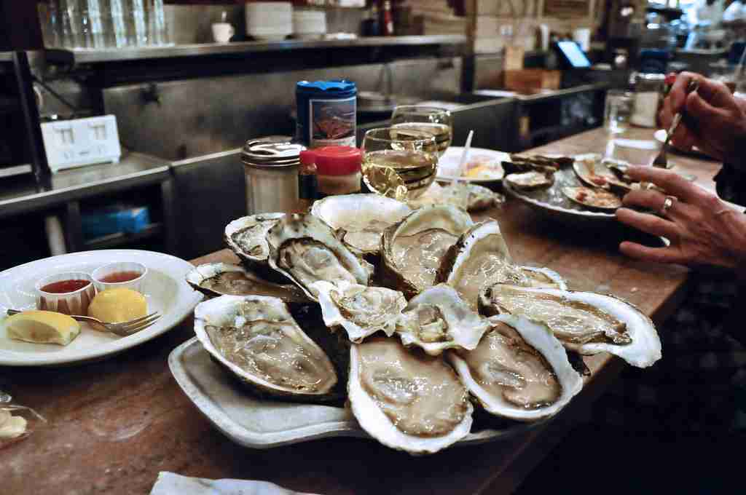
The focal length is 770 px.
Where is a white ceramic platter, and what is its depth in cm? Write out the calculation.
Location: (270, 412)
Opposite edges: (178, 382), (541, 424)
Apparent size = √((541 − 178)² + (424 − 382)²) = 365 px
Physical size ≈ 25.2 cm
Distance from the camera = focal length × physical size ÷ apparent size = 770 × 25.2 ÷ 365 = 53.2 cm
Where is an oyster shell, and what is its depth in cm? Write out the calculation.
Location: (580, 319)
Opposite edges: (482, 291), (659, 343)
Apparent size = √((659 − 482)² + (343 − 291)²) = 184 px
Physical size ≈ 15.0 cm
Distance from the camera = focal length × physical size ÷ apparent size = 770 × 15.0 ÷ 184 = 62.8 cm
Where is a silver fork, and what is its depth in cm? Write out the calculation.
Location: (114, 327)
Opposite edges: (8, 315), (151, 324)
Apparent size = √((151 − 8)² + (324 − 315)²) = 143 px
Physical size ≈ 12.3 cm
Distance from the camera = focal length × physical size ÷ apparent size = 770 × 12.3 ÷ 143 = 66.2 cm
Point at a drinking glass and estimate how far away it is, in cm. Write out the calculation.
Location: (399, 161)
Opposite edges: (363, 156), (436, 167)
Apparent size = √((436 − 363)² + (167 − 156)²) = 74 px
Physical size ≈ 8.4 cm
Distance from the camera = focal length × physical size ÷ apparent size = 770 × 8.4 ÷ 74 = 87.4 cm
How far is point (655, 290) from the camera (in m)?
0.80
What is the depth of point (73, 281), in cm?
71.9
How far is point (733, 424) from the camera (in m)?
1.20
